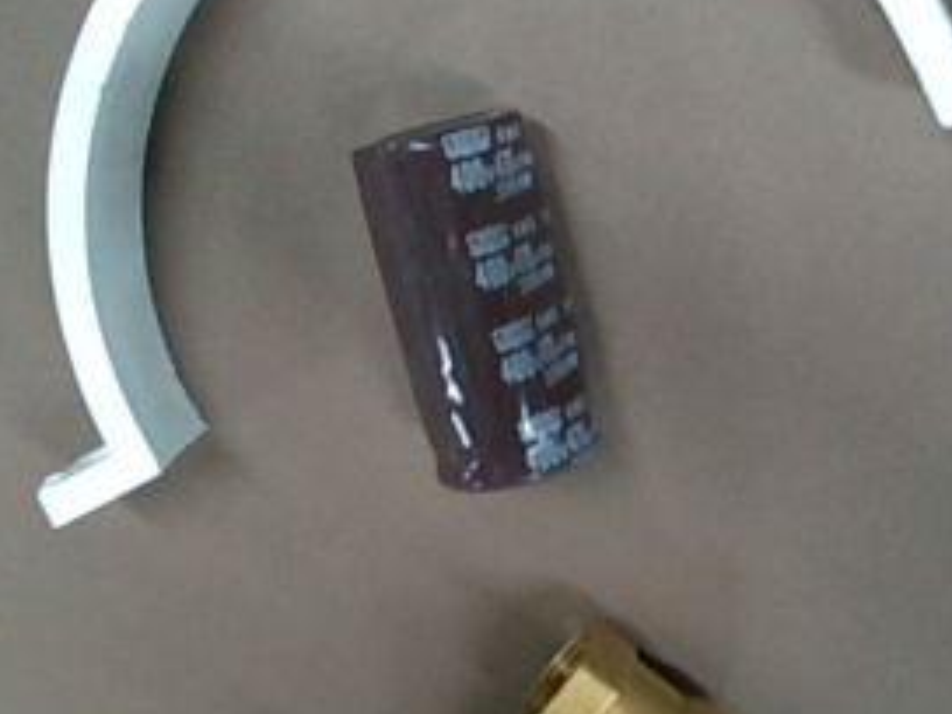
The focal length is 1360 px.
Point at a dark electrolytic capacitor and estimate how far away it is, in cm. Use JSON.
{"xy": [456, 208], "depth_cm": 22.1}
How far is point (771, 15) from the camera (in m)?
0.233
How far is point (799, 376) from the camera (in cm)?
24.8
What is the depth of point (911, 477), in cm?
25.0
